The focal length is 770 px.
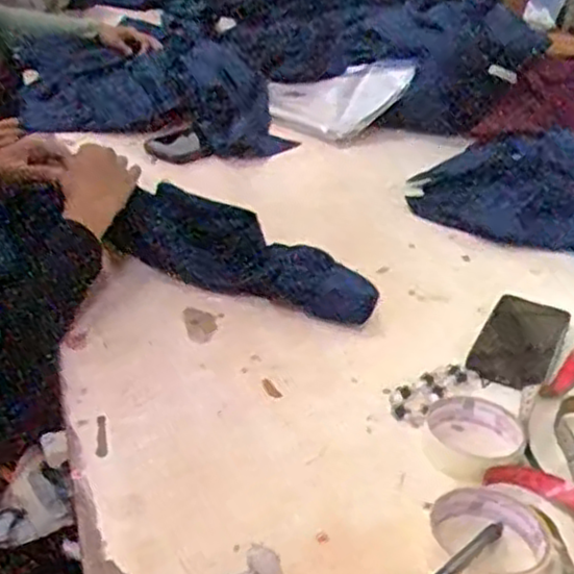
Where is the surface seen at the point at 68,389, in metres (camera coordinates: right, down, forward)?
(-0.186, 0.087, 0.652)

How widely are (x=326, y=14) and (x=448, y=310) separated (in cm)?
118.7

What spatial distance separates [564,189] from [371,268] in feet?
1.036

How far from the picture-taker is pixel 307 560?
0.514 m

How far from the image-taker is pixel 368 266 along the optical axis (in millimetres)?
904

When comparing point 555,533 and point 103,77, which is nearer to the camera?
point 555,533

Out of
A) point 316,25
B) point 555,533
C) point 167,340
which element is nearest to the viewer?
point 555,533

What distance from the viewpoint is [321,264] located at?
32.97 inches

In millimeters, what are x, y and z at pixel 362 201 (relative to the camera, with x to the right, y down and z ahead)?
(104, -118, 1074)

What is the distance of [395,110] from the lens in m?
1.300

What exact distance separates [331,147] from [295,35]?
665mm

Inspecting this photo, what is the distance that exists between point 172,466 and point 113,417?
0.085 metres

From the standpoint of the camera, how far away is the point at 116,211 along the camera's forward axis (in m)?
0.851

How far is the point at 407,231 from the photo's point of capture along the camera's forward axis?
1.009 meters

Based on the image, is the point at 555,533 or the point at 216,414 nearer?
the point at 555,533

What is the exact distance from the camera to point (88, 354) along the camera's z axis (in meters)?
0.704

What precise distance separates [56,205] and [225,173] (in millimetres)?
344

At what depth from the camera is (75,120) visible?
156.8 cm

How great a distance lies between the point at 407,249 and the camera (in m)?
0.963

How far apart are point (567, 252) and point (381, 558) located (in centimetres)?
59.7

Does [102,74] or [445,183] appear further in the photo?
[102,74]

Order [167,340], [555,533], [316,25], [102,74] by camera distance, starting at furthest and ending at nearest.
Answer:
[316,25]
[102,74]
[167,340]
[555,533]

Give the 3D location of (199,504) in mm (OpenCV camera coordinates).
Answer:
(-63, 158, 551)
